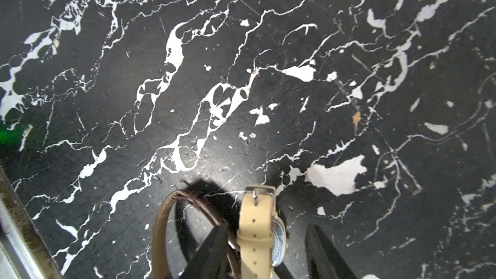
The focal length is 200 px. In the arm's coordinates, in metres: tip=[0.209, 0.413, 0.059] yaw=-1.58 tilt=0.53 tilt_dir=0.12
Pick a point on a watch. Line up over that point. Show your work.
Watch: at (256, 248)
Going straight down, the gripper lands at: (270, 234)
Offset right in the image ≈ -0.006 m
Offset up in the image ≈ -0.004 m
Image right, in the arm's axes = (cos(yaw), sin(yaw)) = (cos(-1.58), sin(-1.58)) = (-0.009, -1.000)
Image up, in the arm's axes = (-sin(yaw), cos(yaw)) = (1.000, -0.009)
Move = offset right * image right + offset up * image up = -0.006 * (-0.009, -1.000) + (-0.004) * (1.000, -0.009) = (-0.004, 0.006) m
Goal = tip + move = (0.209, 0.413) + (-0.004, 0.006) = (0.205, 0.419) m
Length of the move = sqrt((-0.004)^2 + 0.006^2) = 0.007 m
Lined up before moving (within 0.02 m)? 0.007 < 0.02, so yes
